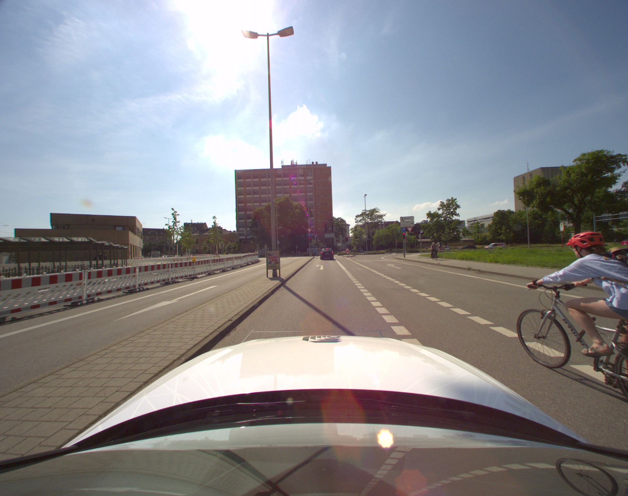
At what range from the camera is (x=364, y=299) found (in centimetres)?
685

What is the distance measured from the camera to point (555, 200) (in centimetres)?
2711

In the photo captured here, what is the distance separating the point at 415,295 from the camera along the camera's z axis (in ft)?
24.4

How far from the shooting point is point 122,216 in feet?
118

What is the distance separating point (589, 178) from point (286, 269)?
109 feet

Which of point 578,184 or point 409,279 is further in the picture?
point 578,184

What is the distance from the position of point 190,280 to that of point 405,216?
83.8 feet

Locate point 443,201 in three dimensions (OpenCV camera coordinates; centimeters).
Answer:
(3791, -1346, 7106)

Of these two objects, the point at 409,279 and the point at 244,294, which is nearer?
the point at 244,294

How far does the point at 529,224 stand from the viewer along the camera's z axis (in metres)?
72.8

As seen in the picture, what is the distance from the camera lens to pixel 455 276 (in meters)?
11.8

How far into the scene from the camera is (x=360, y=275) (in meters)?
12.8

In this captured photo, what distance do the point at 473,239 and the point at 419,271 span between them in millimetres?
80117

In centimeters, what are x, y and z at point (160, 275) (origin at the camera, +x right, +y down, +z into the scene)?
(-1263, 225, 1879)

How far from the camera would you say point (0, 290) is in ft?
19.0

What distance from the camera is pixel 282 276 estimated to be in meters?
11.4

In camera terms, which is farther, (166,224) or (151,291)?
(166,224)

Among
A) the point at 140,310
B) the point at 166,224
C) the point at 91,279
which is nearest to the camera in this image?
the point at 140,310

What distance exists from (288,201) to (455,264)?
219 ft

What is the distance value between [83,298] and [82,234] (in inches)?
1085

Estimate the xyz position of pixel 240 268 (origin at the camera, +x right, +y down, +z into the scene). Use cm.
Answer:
(-689, 189, 2071)

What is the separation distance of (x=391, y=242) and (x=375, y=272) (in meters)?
67.4

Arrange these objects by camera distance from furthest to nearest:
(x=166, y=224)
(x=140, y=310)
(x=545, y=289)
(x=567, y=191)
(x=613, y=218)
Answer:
(x=613, y=218), (x=567, y=191), (x=166, y=224), (x=140, y=310), (x=545, y=289)
